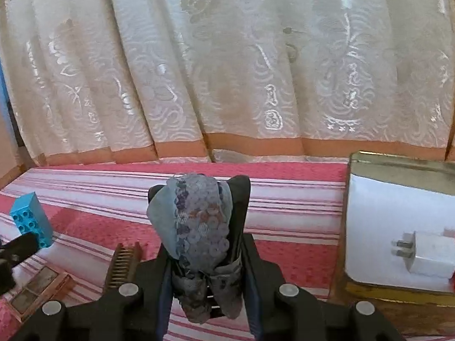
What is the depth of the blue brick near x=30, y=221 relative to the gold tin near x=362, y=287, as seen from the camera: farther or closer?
farther
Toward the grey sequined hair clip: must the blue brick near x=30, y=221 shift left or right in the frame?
right
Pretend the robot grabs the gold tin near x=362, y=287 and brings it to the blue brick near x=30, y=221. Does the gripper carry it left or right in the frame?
left
